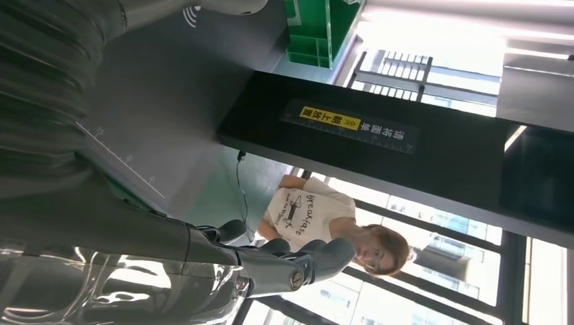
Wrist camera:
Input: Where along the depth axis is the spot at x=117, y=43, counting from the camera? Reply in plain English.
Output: From the lens, the spot at x=117, y=43 is about 29.4 cm away.
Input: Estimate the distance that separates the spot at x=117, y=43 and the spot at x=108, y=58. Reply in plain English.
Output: The spot at x=117, y=43 and the spot at x=108, y=58 are 1.8 cm apart.
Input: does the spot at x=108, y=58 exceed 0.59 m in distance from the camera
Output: No.
